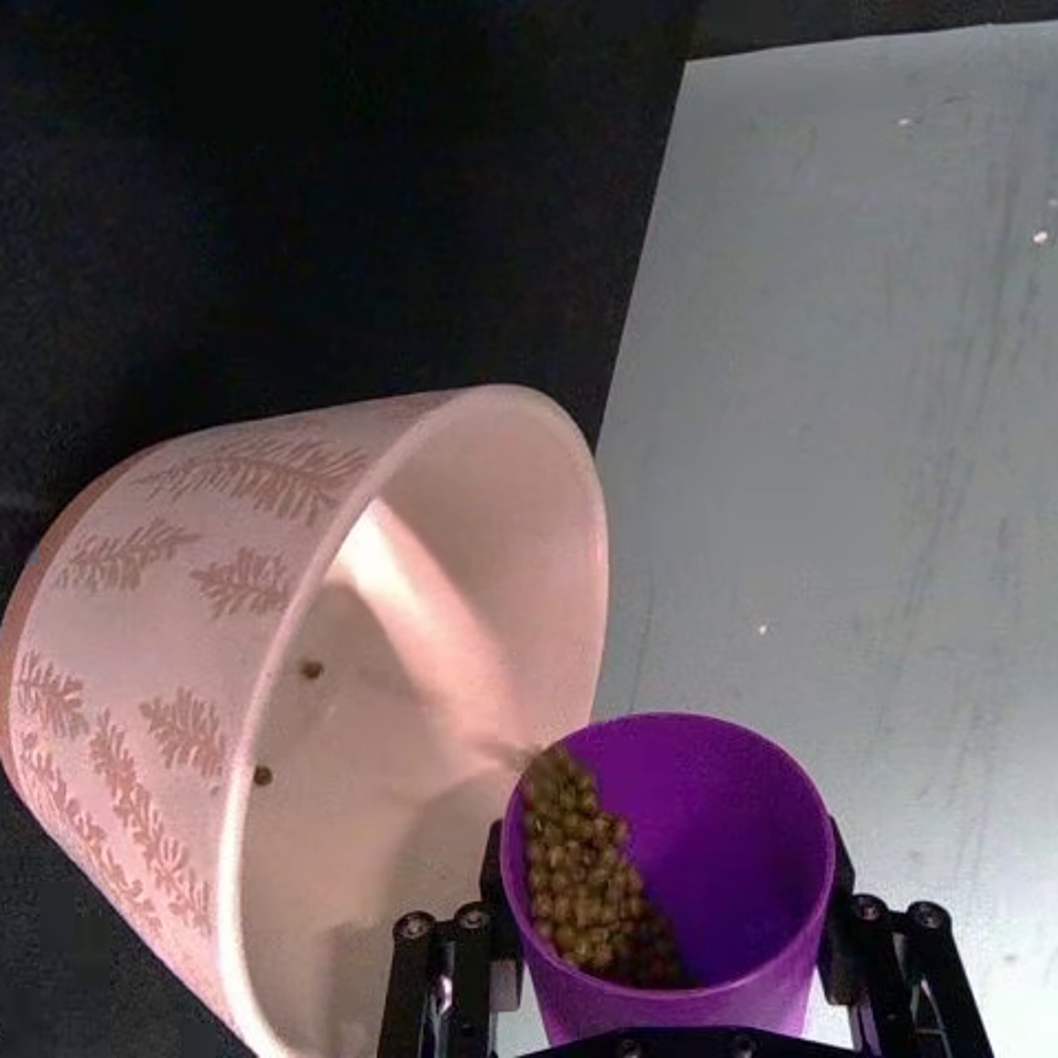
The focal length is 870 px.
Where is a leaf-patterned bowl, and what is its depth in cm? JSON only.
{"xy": [406, 583], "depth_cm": 23.5}
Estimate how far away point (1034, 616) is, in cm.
59.5
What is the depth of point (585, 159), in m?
0.335
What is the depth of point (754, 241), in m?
0.696
